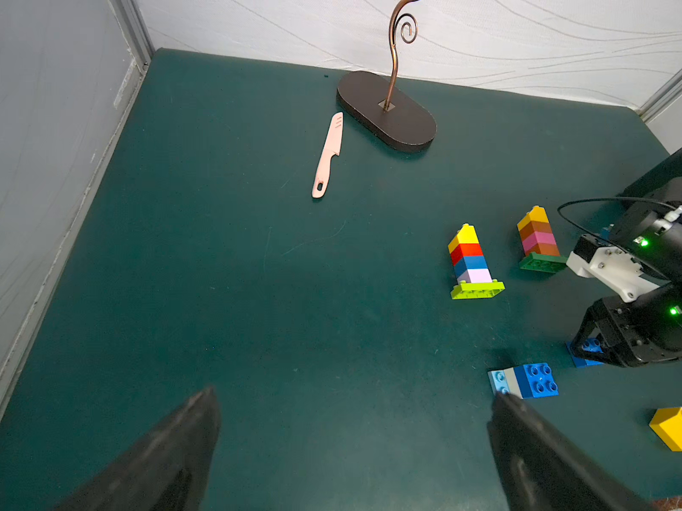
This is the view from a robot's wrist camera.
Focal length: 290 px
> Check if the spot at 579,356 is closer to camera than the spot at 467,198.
Yes.
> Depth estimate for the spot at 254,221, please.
It's roughly 41.3 cm from the lens.
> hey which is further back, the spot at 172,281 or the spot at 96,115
I think the spot at 96,115.
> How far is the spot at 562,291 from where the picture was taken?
The depth is 41.5 cm.
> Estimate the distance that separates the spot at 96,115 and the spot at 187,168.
I'd say 18.7 cm.
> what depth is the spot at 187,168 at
I'd say 44.2 cm.
